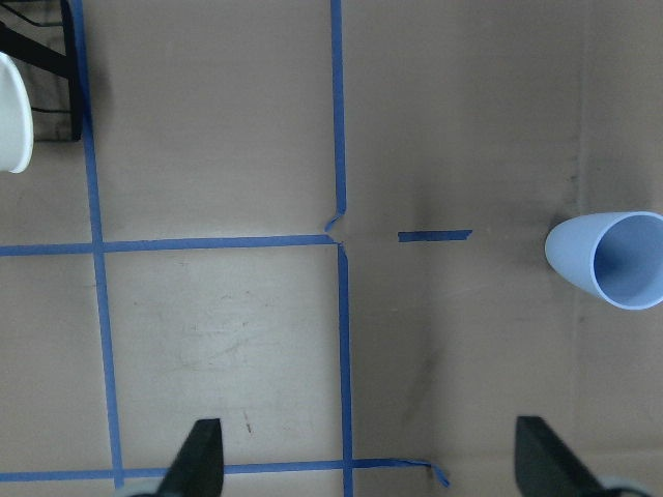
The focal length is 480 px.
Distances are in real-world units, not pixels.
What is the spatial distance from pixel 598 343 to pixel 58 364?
0.55m

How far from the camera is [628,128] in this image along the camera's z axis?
0.47 m

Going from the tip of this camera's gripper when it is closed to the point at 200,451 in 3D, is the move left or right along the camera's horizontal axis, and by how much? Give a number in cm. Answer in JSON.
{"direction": "left", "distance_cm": 4.7}

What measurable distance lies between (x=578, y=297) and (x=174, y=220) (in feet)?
1.36

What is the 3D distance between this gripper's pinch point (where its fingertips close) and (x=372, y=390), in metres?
0.35

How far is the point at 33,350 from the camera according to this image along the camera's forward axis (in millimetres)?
480

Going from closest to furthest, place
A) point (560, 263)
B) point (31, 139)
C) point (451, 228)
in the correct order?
point (31, 139), point (560, 263), point (451, 228)

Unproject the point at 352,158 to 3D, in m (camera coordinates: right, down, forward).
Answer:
(0.016, -0.087, 0.466)

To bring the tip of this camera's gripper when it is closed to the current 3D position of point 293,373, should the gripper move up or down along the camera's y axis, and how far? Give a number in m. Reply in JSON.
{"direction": "down", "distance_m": 0.070}

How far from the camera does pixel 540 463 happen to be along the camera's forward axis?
0.13 meters

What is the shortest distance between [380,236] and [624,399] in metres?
0.31

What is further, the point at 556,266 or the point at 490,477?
the point at 490,477

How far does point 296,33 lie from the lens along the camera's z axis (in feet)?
1.48

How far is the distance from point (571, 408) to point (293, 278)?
323 millimetres

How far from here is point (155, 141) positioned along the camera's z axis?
45.9cm

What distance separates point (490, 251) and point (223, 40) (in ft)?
1.08

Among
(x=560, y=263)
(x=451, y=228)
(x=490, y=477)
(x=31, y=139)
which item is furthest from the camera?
(x=490, y=477)

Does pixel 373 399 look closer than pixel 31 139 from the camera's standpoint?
No

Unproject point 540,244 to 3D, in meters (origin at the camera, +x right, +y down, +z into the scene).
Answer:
(0.205, -0.003, 0.482)

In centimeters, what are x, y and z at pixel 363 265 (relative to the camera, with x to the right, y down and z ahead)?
(2.7, 1.8, 47.9)

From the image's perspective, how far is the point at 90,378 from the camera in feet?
1.59

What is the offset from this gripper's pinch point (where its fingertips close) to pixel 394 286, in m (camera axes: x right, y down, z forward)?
(0.047, -0.020, 0.322)

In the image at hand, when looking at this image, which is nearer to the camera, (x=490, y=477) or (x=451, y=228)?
(x=451, y=228)

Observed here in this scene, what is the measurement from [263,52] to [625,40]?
1.139 ft

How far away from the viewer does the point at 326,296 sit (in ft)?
1.58

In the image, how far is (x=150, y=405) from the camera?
1.611 feet

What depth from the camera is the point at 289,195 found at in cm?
46.9
